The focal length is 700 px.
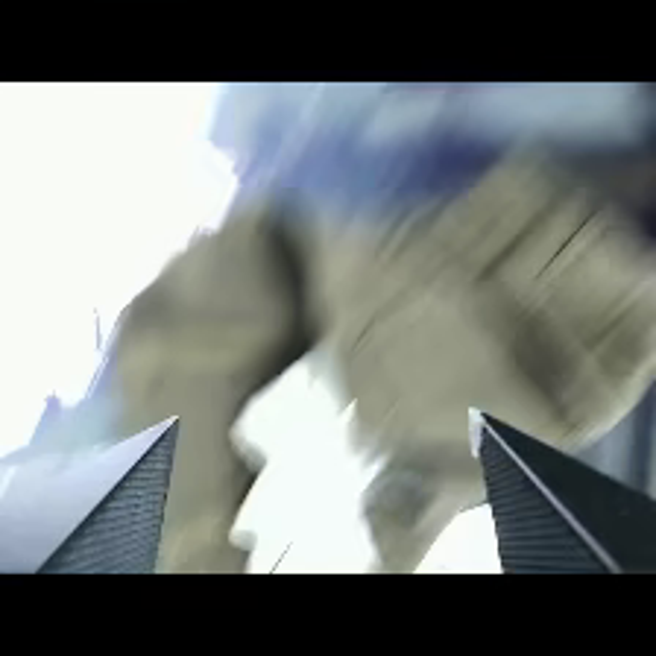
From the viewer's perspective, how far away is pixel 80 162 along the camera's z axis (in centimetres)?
34.5

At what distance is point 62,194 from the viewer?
0.34 meters

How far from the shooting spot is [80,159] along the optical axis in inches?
13.56

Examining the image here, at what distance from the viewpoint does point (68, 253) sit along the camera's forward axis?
1.122 ft

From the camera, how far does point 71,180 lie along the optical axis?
34.2cm
